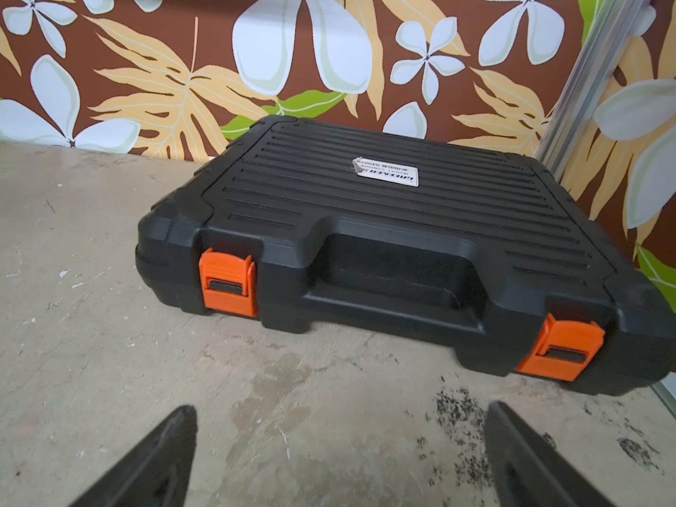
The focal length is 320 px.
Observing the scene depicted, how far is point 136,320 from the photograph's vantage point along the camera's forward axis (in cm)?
24.3

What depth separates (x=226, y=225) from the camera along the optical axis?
0.213 meters

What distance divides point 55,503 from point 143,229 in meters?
0.141

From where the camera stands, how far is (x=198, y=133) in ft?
1.567

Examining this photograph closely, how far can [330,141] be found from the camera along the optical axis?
1.171 feet

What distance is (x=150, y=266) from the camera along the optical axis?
0.222 metres

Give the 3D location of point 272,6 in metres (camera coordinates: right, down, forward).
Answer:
(-0.082, -0.287, 0.386)

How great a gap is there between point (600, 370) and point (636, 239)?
0.750 ft

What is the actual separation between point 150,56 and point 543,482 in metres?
0.545

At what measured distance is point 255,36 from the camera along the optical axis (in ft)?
1.327

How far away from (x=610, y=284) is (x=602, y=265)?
0.022 meters

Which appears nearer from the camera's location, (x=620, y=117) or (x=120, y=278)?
(x=120, y=278)

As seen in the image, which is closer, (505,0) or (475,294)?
(475,294)

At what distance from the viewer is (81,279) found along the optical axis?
0.269 metres

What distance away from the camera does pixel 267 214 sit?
0.228 m

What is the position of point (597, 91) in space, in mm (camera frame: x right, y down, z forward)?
(340, -198, 408)

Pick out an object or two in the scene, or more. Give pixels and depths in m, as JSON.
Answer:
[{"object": "closed black tool case", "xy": [403, 252], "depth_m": 0.234}]
